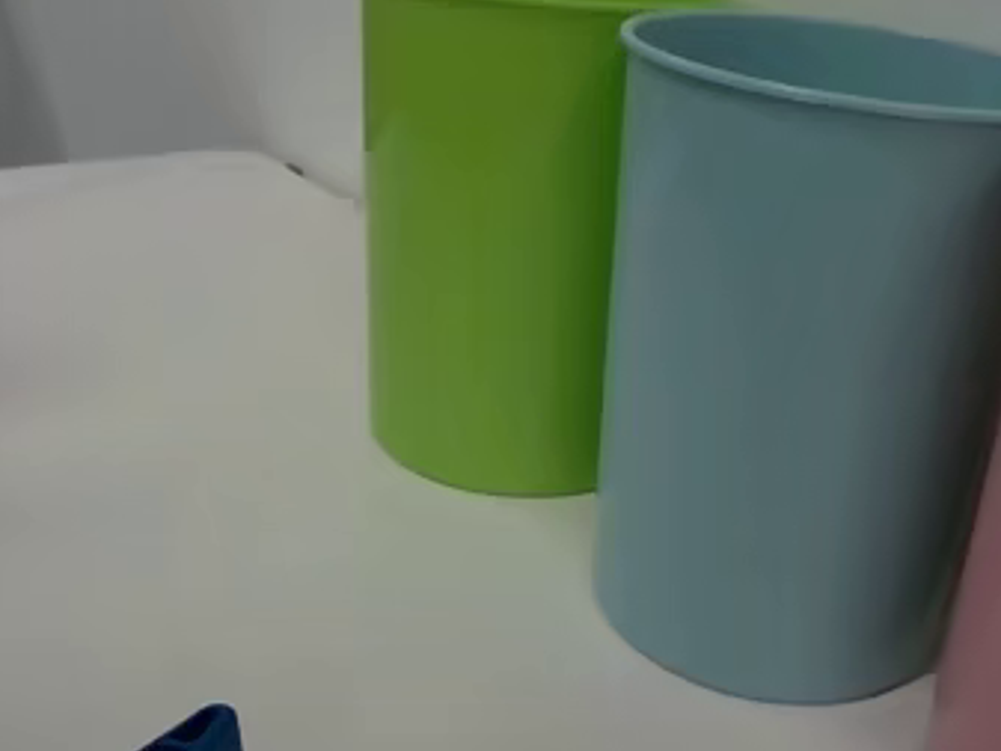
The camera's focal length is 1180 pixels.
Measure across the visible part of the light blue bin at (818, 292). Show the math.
True size ~ 26.5 cm
Edges: (779, 698), (863, 29)
Apparent size = sqrt((863 - 779)**2 + (698 - 29)**2) = 674 px
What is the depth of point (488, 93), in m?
0.451
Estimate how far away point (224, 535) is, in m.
0.486
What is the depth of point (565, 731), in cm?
40.4
